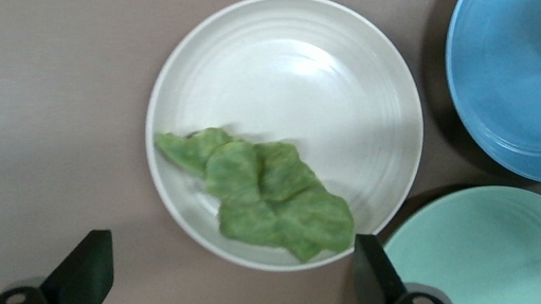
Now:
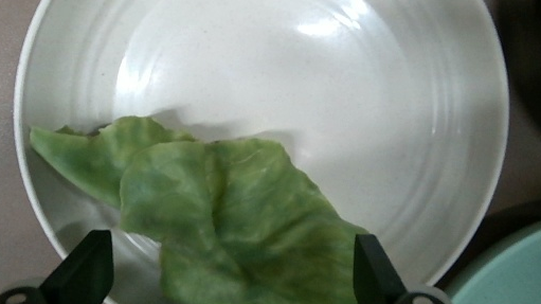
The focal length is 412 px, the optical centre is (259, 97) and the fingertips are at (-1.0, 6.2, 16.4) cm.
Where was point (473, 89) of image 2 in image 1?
[405, 116]
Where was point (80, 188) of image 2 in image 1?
[183, 167]
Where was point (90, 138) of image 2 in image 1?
[186, 139]
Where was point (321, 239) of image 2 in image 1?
[316, 200]
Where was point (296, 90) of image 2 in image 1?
[303, 114]
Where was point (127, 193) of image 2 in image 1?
[210, 170]
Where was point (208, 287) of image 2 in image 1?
[253, 225]
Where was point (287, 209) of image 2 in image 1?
[297, 184]
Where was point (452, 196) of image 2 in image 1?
[393, 179]
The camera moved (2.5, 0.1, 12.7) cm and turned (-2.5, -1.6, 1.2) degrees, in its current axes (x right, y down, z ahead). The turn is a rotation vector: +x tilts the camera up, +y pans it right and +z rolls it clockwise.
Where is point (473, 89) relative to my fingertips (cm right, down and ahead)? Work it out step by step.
Match in image 1: (405, 116)
Lens distortion: small
With the camera's turn undone = (405, 116) rotated by (2.5, 1.6, -1.2) degrees = (418, 95)
Disparity in x = 418 − 473 = -55 px
Pixels from centre = 418 − 259 = 159 px
Depth = (focal length × move right − pixels from centre × move ahead) ÷ disparity = (412 × 2.5 − 159 × 12.7) ÷ (-55) = (1030 − 2019.3) ÷ (-55) = -989.3 ÷ (-55) = 18.0 cm
Right of the camera = (x − centre x) × depth ÷ focal length = (473 − 259) × 18.0 ÷ 412 = 9.3 cm
Down from the camera = (y − centre y) × depth ÷ focal length = (89 − 97) × 18.0 ÷ 412 = -0.3 cm
Offset = (right, down, depth) − fingertips = (9.3, -0.3, 18.0) − (-1.0, 6.2, 16.4) = (10.3, -6.5, 1.6) cm
If I closed now, would that point be between the fingertips? no
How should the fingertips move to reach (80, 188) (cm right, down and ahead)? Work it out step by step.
Match in image 1: (183, 167)
Lens distortion: small
With the camera's turn undone = (183, 167) rotated by (2.5, 1.6, -1.2) degrees = (197, 150)
Disparity in x = 197 − 80 = 117 px
Pixels from centre = 197 − 259 = -62 px
Depth = (focal length × move right − pixels from centre × move ahead) ÷ disparity = (412 × 2.5 − (-62) × 12.7) ÷ 117 = (1030 − (-787.4)) ÷ 117 = 1817.4 ÷ 117 = 15.5 cm
Right of the camera = (x − centre x) × depth ÷ focal length = (80 − 259) × 15.5 ÷ 412 = -6.7 cm
Down from the camera = (y − centre y) × depth ÷ focal length = (188 − 97) × 15.5 ÷ 412 = 3.4 cm
Offset = (right, down, depth) − fingertips = (-6.7, 3.4, 15.5) − (-1.0, 6.2, 16.4) = (-5.7, -2.8, -0.9) cm
If I closed now, would that point be between the fingertips? no
